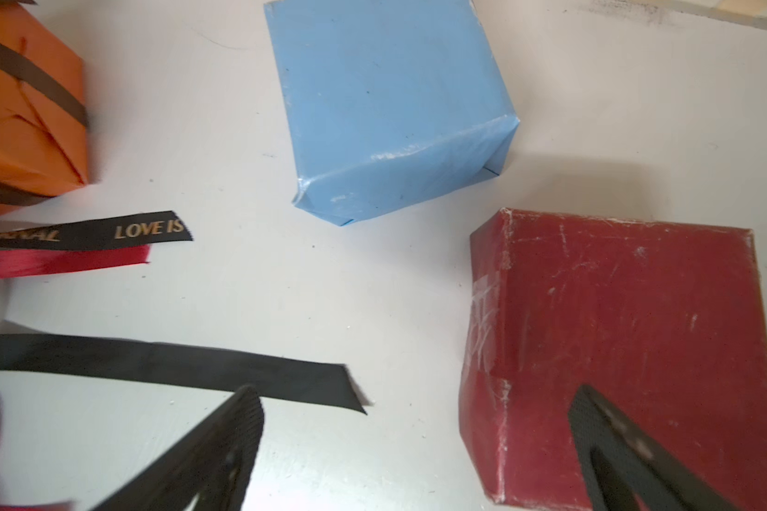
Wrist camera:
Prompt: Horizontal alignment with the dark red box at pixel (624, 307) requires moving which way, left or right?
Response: right

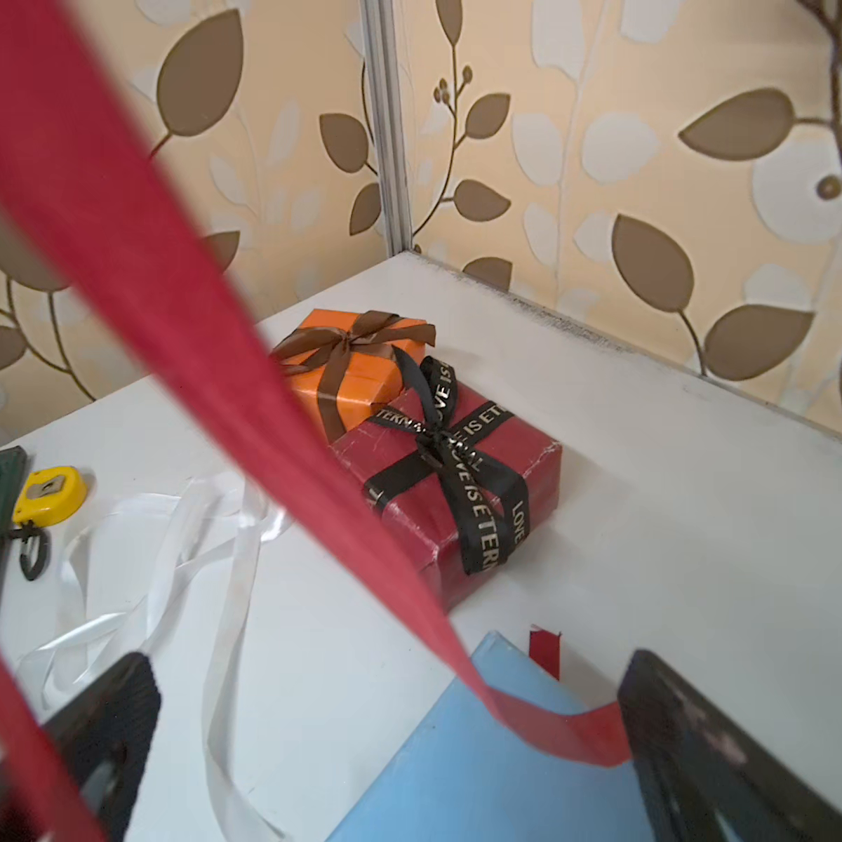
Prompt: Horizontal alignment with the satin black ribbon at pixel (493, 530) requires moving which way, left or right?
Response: right

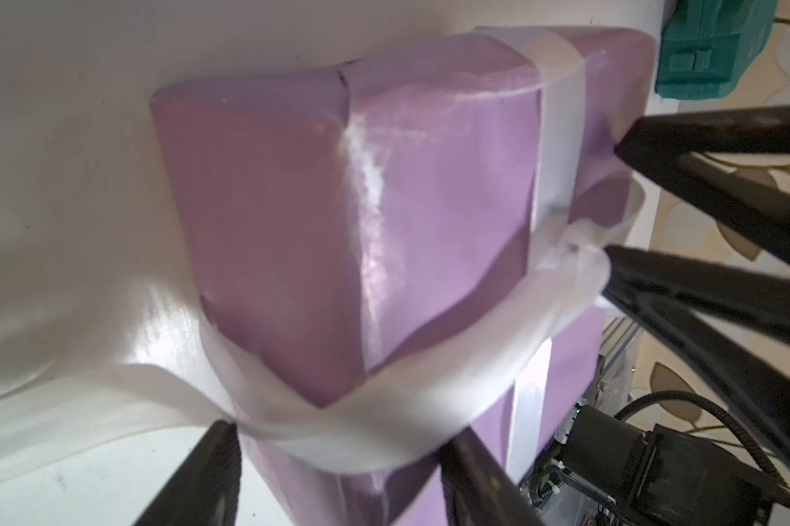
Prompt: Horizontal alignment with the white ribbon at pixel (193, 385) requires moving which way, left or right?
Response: left

